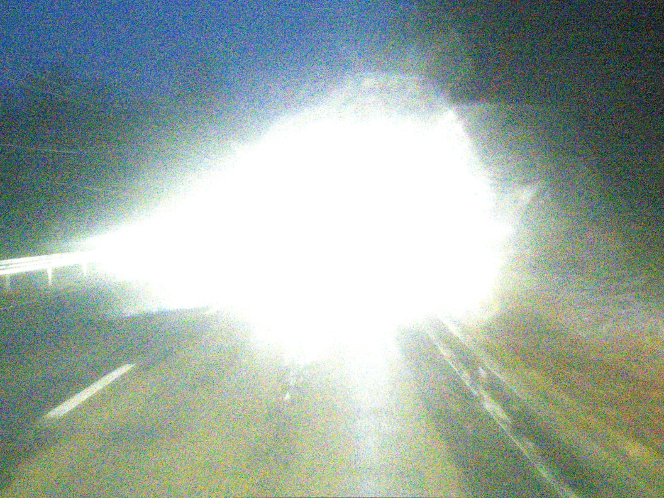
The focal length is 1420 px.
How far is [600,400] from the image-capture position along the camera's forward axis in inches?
460

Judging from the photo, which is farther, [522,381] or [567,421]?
[522,381]

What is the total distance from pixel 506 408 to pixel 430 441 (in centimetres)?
208

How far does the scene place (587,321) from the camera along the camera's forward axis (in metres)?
18.4

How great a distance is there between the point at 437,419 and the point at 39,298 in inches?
690

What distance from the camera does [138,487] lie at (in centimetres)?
830

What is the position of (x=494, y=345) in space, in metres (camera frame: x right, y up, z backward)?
(1.89, -1.12, -16.57)

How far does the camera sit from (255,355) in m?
16.1

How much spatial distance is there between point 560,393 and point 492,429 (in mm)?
1093

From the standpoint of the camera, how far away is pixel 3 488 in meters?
8.21

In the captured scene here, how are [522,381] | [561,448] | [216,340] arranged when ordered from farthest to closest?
1. [216,340]
2. [522,381]
3. [561,448]

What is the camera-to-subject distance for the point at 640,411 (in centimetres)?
1079

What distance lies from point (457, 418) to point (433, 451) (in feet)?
5.37

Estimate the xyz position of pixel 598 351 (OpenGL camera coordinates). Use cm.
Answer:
(282, -108, -1507)

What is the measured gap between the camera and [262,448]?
32.2 ft

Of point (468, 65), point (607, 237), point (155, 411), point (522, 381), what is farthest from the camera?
point (468, 65)

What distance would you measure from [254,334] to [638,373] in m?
7.47

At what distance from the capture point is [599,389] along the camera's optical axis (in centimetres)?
1201

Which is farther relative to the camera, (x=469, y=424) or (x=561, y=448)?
(x=469, y=424)

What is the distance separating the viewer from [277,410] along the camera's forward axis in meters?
11.8

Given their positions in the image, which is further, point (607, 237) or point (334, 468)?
point (607, 237)

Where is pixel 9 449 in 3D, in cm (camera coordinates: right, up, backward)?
(-223, -138, -988)

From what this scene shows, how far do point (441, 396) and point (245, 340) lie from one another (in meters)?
6.13
